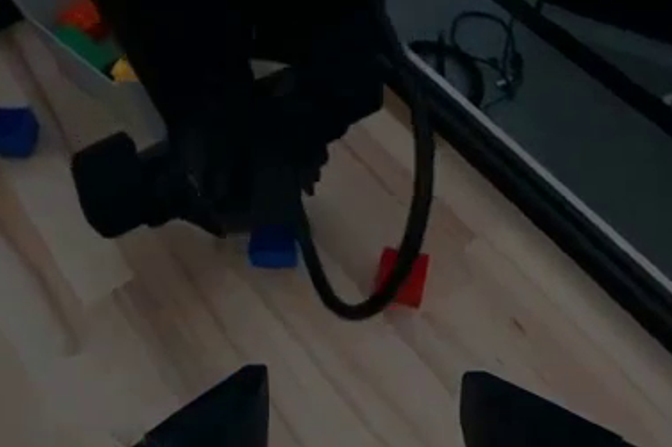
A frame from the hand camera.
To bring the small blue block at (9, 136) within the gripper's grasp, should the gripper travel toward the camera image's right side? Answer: no
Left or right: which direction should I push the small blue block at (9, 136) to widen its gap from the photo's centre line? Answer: left
